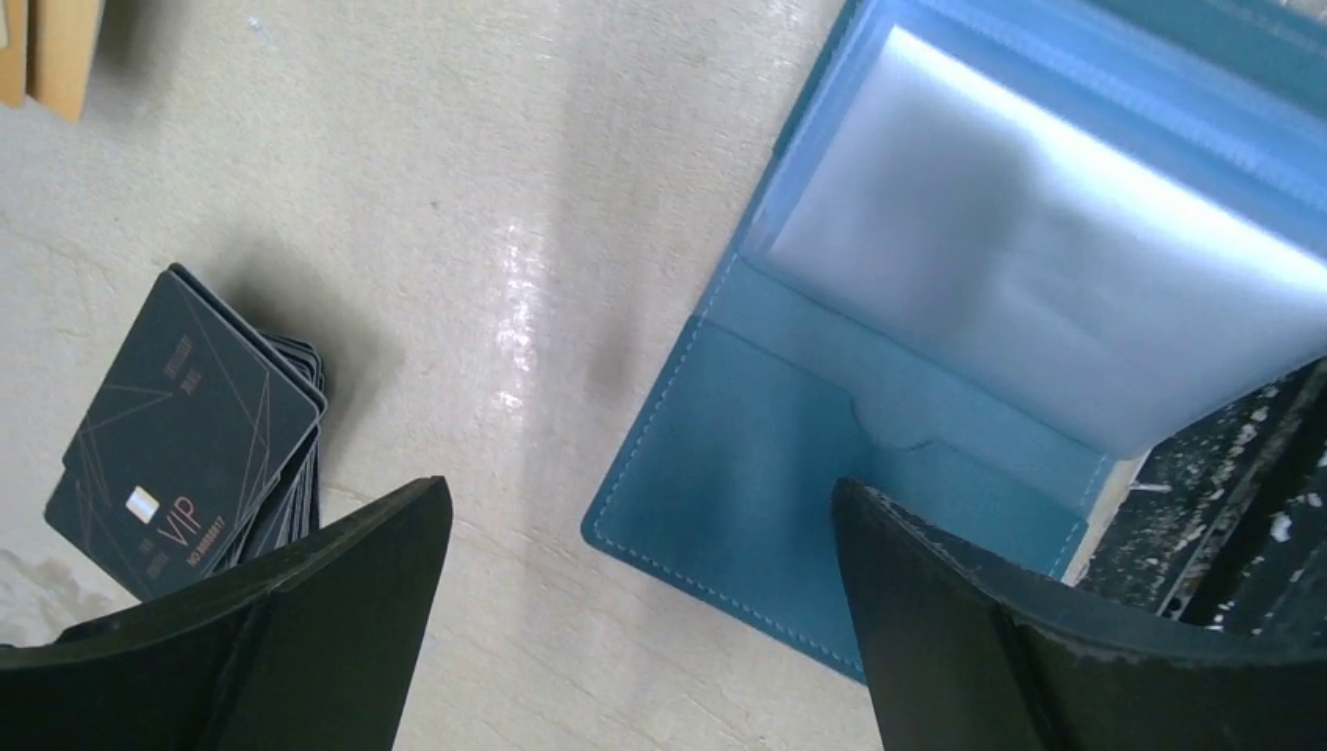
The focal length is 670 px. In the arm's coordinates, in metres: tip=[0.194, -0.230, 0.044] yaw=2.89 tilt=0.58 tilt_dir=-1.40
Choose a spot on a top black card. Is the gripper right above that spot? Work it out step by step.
Top black card: at (205, 410)
Going straight down, the gripper lands at: (646, 479)
Offset right in the image ~ -0.127 m
Offset up in the image ~ 0.004 m
Image right, in the arm's axes = (cos(yaw), sin(yaw)) = (cos(2.89), sin(2.89)) = (-0.969, 0.249)
Image up, in the arm's axes = (-sin(yaw), cos(yaw)) = (-0.249, -0.969)
Move = offset right * image right + offset up * image up = -0.127 * (-0.969, 0.249) + 0.004 * (-0.249, -0.969) = (0.122, -0.035) m
New position = tip + move = (0.194, -0.230) + (0.122, -0.035) = (0.316, -0.265) m
Length of the move = sqrt(0.122**2 + (-0.035)**2) = 0.127 m
Lined up (within 0.02 m)? 0.127 >= 0.02, so no
